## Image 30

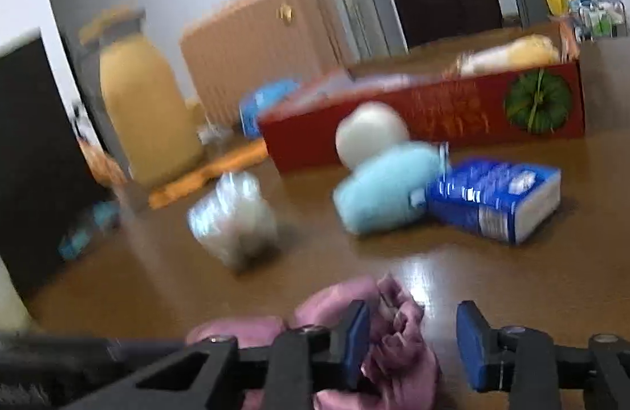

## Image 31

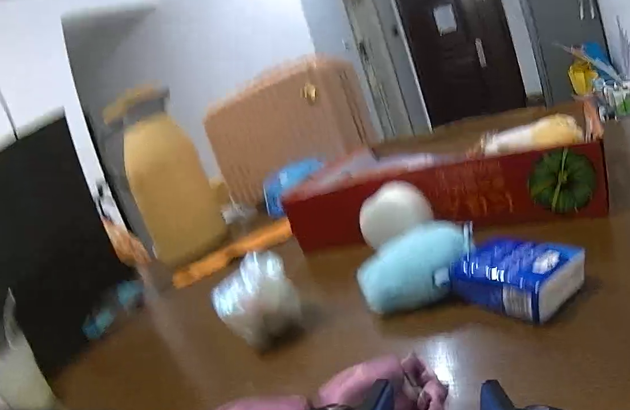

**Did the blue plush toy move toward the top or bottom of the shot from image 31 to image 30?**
top

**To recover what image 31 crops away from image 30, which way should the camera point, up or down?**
down

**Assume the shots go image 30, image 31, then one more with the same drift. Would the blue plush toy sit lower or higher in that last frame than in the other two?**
lower

